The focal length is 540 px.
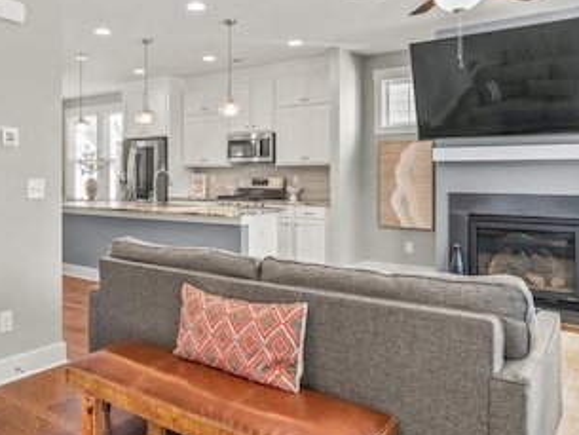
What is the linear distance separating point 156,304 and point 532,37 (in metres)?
4.21

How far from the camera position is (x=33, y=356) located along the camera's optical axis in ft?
10.7

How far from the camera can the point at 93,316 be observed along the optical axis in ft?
9.29

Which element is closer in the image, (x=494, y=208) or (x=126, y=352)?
(x=126, y=352)

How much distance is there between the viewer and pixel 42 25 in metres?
3.22

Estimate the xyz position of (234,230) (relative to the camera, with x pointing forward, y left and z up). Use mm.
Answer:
(4905, 526, -110)

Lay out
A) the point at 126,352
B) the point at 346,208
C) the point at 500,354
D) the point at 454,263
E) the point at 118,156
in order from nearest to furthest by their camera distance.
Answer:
the point at 500,354 → the point at 126,352 → the point at 454,263 → the point at 346,208 → the point at 118,156

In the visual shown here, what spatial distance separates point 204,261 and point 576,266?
13.8ft

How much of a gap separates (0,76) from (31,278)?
4.14 feet

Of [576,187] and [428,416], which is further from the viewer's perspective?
[576,187]

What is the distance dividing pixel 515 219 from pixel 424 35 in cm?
206

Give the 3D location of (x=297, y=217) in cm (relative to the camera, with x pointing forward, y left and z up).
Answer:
(661, -4, 2)

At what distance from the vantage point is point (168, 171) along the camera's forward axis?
7.86 metres

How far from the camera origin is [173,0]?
171 inches

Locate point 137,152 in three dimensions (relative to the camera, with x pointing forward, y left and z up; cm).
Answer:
(802, 236, 100)

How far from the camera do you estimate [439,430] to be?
1939mm

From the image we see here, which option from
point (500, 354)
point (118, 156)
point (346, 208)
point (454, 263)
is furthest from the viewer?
point (118, 156)

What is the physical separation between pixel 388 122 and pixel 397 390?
196 inches

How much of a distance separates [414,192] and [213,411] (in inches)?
194

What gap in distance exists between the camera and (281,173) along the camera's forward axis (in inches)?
293

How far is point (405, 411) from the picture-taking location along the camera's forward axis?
1.99m

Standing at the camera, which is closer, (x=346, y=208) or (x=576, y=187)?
(x=576, y=187)

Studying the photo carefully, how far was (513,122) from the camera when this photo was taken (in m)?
5.36
